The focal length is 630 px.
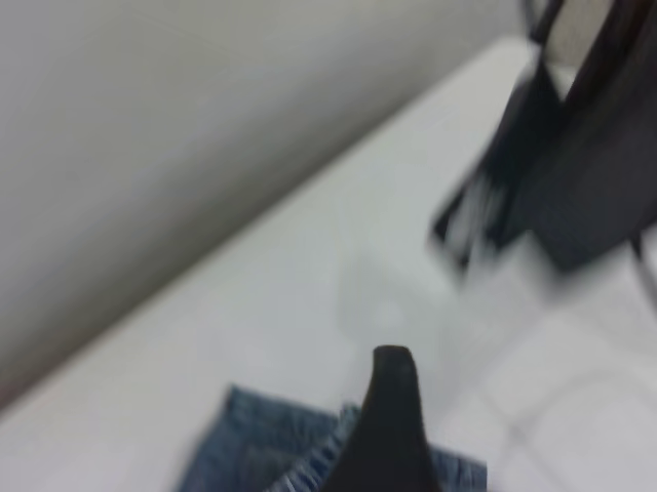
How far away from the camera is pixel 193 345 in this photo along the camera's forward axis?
428mm

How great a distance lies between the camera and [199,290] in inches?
17.73

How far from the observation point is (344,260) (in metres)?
0.476

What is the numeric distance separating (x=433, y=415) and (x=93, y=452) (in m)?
0.212

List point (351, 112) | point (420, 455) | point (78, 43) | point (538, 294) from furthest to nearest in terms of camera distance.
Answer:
point (351, 112) > point (538, 294) > point (78, 43) > point (420, 455)

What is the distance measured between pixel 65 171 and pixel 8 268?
7.6 centimetres

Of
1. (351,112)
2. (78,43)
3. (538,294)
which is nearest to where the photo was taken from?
(78,43)

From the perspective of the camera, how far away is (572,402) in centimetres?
43.3

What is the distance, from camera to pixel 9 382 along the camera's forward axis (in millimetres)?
464

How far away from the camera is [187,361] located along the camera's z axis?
42.2 cm

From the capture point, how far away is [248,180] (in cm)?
58.5

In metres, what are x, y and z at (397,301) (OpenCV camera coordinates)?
(0.046, 0.036, 0.461)

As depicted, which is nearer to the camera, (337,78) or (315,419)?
(315,419)

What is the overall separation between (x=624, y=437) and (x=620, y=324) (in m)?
0.089

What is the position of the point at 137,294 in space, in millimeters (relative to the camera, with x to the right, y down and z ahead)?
(-172, 36, 550)

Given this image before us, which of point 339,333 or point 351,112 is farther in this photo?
point 351,112

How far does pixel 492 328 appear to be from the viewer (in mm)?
457

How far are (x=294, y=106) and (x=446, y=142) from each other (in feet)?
0.462

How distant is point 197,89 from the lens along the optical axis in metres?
0.448

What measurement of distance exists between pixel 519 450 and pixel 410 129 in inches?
11.57

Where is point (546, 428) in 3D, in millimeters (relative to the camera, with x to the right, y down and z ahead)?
(140, 116, 419)

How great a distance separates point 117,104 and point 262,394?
8.10 inches

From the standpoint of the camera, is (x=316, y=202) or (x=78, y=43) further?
(x=316, y=202)
